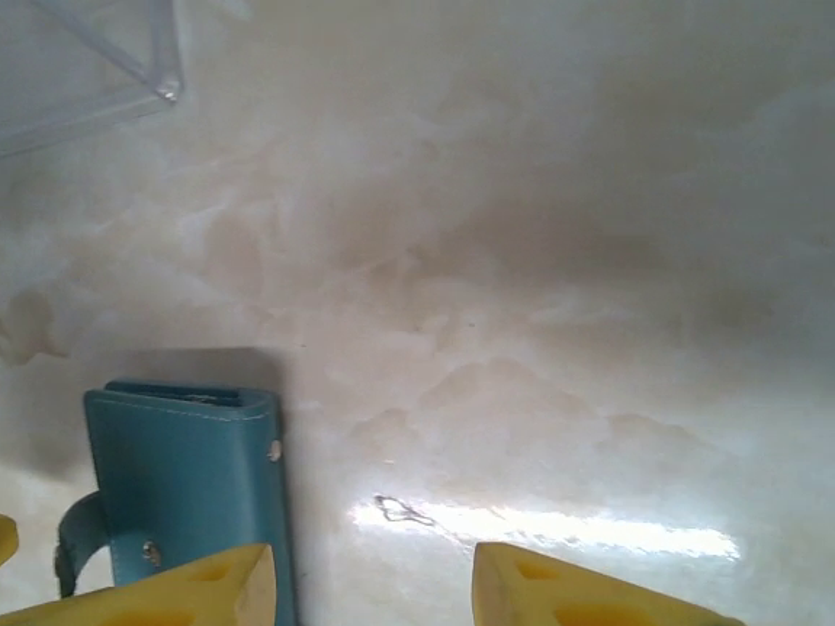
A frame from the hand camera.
What's the fingertip-to-target distance if the target is the card holder near (189,496) (centimeters)? Leave out the unit.
9.5
